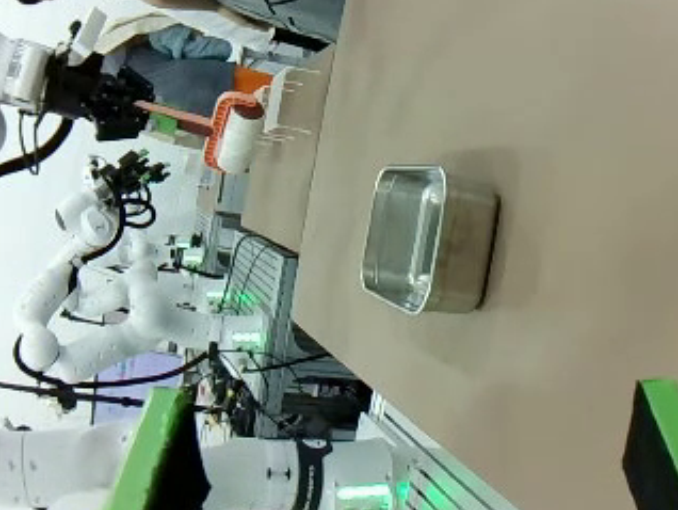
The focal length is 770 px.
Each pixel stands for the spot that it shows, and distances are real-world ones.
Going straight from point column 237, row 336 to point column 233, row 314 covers 11 centimetres.
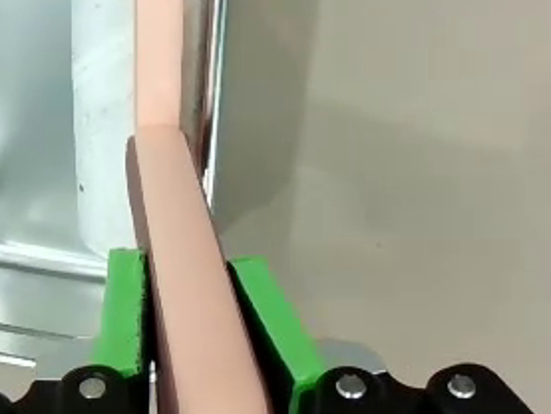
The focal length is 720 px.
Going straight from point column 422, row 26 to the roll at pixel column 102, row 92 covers 11 centimetres.
